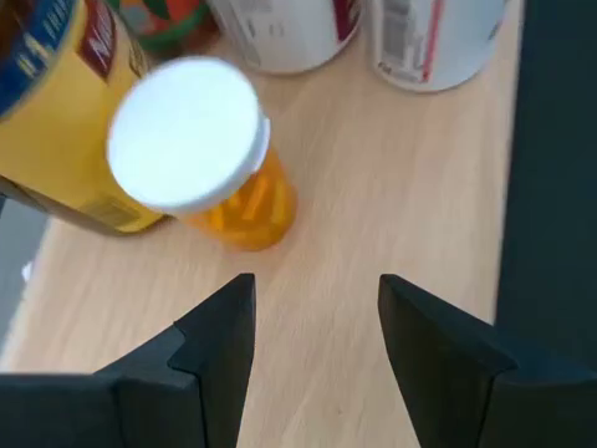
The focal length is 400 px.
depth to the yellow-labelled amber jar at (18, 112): 9.8 centimetres
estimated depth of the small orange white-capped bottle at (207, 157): 10.2 centimetres
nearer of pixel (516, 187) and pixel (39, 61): pixel (39, 61)
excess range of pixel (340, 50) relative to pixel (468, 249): 3.3 centimetres
